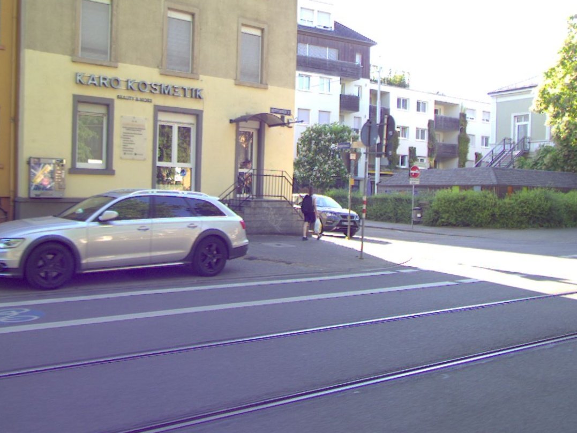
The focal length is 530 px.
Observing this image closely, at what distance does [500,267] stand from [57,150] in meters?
11.1

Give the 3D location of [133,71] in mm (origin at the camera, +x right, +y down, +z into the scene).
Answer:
(-4522, -4065, 14746)

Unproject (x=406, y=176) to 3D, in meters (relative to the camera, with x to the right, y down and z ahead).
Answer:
(5.79, -1.96, 27.46)

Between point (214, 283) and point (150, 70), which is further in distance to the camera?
point (150, 70)

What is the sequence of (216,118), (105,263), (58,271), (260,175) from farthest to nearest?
(260,175), (216,118), (105,263), (58,271)

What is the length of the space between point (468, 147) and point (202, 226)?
59.0m

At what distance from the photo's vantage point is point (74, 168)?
45.4 ft

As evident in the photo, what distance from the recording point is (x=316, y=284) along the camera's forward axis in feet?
28.7

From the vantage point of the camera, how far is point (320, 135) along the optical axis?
3835cm

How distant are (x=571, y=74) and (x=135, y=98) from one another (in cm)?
3020

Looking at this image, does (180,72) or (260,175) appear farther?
(260,175)

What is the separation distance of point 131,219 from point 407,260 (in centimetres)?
668

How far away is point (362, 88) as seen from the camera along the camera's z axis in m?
50.4

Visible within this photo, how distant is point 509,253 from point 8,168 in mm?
13383

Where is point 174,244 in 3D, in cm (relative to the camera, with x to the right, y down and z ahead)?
(-202, 47, 915)

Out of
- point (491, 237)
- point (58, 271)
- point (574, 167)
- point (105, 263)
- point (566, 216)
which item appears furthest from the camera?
point (574, 167)

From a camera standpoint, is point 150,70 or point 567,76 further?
point 567,76

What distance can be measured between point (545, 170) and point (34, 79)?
28436 mm

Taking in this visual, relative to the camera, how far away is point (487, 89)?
153 feet

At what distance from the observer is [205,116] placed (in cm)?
1642

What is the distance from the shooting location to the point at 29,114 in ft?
42.6

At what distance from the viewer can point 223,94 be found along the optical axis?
16.7 meters

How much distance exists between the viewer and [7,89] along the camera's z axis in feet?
43.4
